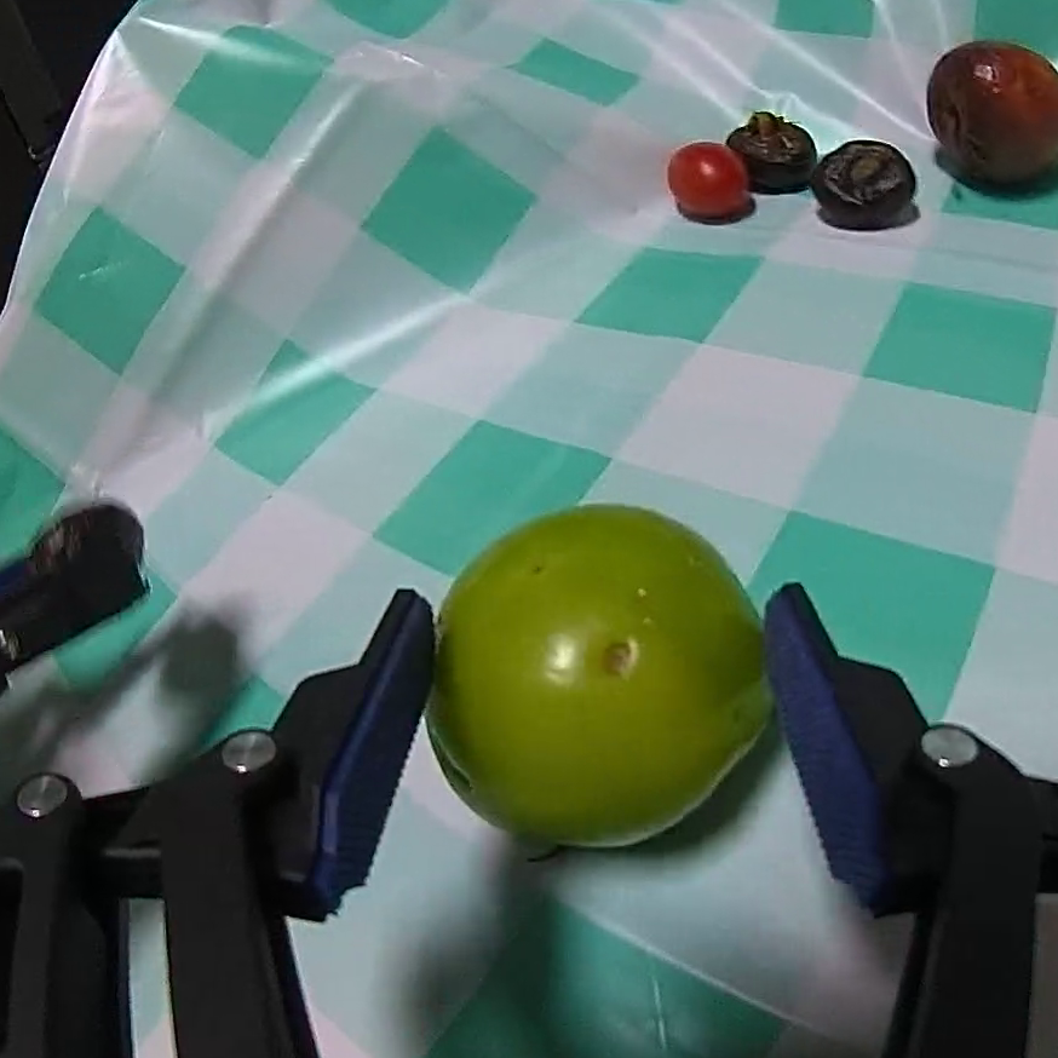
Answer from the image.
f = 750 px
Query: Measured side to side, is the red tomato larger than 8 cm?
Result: No.
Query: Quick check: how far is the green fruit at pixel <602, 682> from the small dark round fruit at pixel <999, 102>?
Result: About 26.8 cm.
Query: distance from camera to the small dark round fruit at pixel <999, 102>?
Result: About 24.6 cm.
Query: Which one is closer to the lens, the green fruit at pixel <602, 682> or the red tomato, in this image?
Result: The green fruit.
